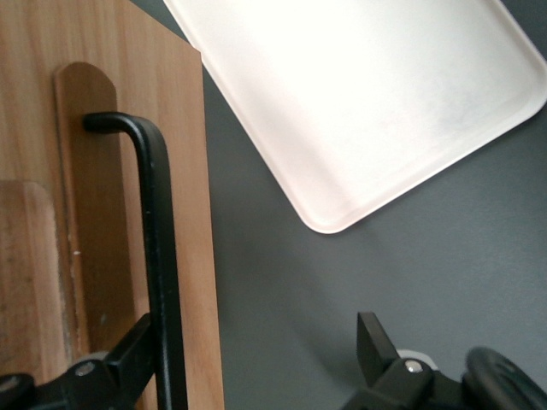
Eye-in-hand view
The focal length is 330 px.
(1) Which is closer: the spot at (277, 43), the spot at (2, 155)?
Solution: The spot at (2, 155)
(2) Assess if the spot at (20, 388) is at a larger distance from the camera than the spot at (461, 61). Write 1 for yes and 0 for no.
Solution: 0
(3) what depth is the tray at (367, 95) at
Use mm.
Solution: About 350 mm
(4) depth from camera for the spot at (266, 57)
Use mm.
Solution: About 380 mm
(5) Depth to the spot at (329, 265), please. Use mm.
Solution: About 383 mm
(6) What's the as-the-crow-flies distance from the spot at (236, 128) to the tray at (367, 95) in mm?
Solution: About 157 mm
